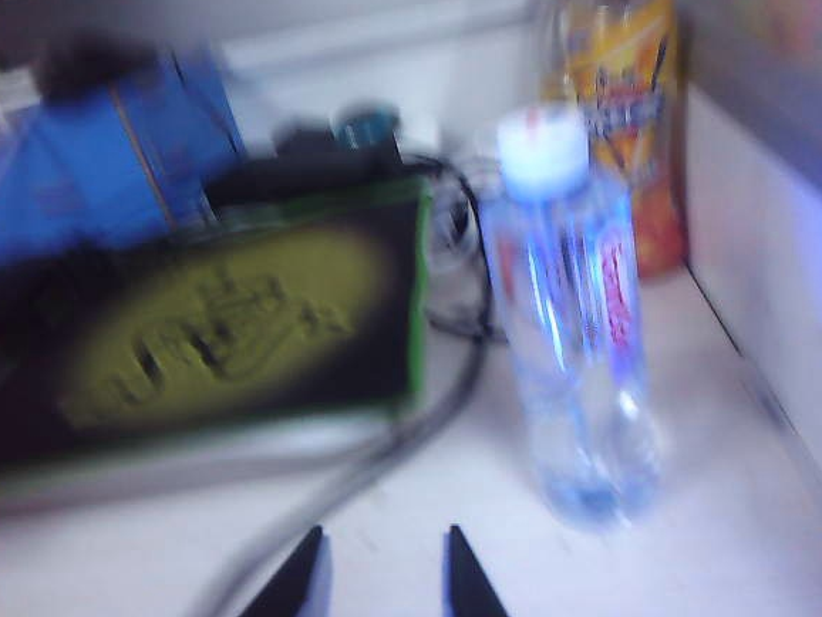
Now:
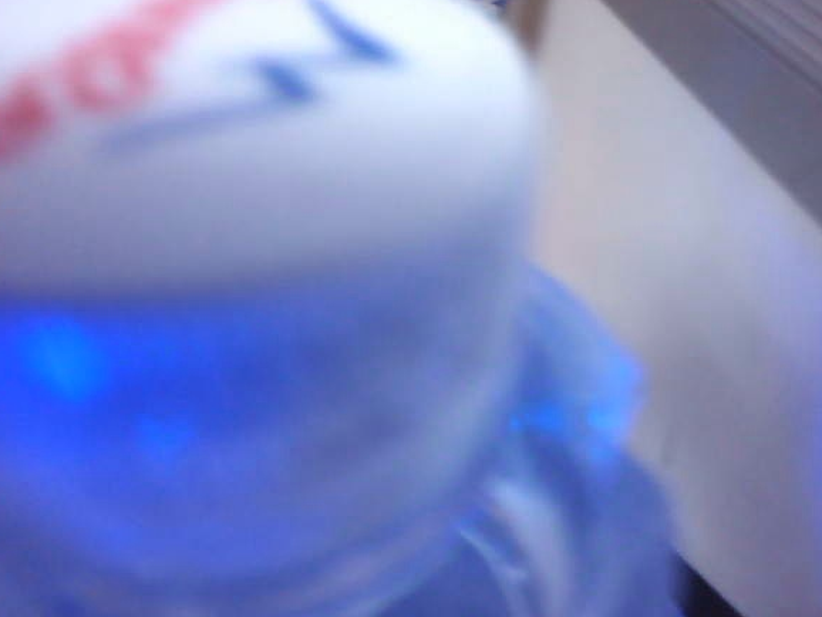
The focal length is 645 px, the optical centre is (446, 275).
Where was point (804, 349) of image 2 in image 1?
[788, 215]
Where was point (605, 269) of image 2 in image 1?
[730, 231]
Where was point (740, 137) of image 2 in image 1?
[757, 142]
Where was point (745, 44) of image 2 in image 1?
[751, 105]
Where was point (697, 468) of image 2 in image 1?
[777, 303]
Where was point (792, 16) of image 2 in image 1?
[760, 91]
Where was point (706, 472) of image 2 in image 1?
[779, 302]
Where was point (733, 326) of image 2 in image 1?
[771, 223]
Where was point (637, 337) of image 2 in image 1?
[747, 257]
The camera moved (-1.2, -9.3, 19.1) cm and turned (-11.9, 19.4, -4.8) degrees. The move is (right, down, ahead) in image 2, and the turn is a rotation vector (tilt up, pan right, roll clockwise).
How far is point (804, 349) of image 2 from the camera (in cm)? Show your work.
In image 1: (788, 215)
Lens distortion: small
Corrected for the turn = (788, 215) rotated by (11.9, -19.4, 4.8) degrees = (558, 107)
Shift in x = 558 - 804 = -246 px
Pixels from centre = 558 - 446 = 112 px
Depth = (focal length × move right - pixels from centre × move ahead) / shift = (645 × (-1.2) - 112 × 19.1) / (-246) = (-774 - 2139.2) / (-246) = -2913.2 / (-246) = 11.8 cm
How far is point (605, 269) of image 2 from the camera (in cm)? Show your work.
In image 1: (730, 231)
Lens distortion: small
Corrected for the turn = (730, 231) rotated by (11.9, -19.4, 4.8) degrees = (508, 115)
Shift in y = 115 - 269 = -154 px
Pixels from centre = 115 - 275 = -160 px
Depth = (focal length × move down - pixels from centre × move ahead) / shift = (645 × (-9.3) - (-160) × 19.1) / (-154) = (-5998.5 - (-3056)) / (-154) = -2942.5 / (-154) = 19.1 cm
